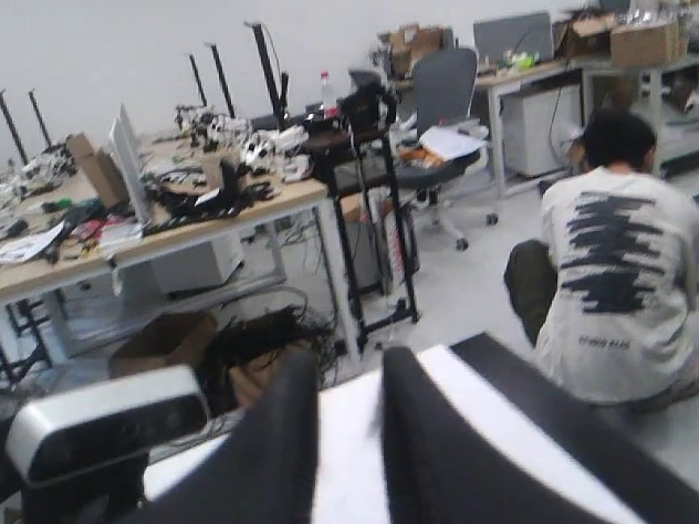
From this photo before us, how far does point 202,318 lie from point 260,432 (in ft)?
7.272

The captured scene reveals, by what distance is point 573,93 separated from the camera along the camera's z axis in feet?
11.154

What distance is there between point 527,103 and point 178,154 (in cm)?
215.2

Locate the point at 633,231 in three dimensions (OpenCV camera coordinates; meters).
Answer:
(0.682, -0.074, 1.316)

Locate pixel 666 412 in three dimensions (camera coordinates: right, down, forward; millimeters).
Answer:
(916, 435, 1607)

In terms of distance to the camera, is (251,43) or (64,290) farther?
(251,43)

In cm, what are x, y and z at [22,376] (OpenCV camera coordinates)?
(-151.3, 52.8, 256.2)

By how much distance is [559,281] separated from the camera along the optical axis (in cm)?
140.5

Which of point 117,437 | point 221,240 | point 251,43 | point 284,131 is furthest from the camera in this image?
point 251,43

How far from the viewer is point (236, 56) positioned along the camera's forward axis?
14.457 feet

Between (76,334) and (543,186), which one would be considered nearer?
(76,334)

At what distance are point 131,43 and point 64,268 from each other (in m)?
3.226

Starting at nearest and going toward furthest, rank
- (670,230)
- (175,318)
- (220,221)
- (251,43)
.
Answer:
(670,230), (220,221), (175,318), (251,43)

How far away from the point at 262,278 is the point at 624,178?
210.5 centimetres

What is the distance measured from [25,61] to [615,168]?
13.952 ft

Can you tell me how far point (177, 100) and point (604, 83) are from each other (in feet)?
10.394

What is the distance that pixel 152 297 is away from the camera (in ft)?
10.543

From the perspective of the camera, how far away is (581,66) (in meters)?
3.239

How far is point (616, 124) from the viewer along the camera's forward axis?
1.484 metres

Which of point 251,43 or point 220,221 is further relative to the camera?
point 251,43

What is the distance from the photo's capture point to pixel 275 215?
1.767m

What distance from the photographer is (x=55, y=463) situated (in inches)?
8.18

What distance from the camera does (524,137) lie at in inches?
135.70
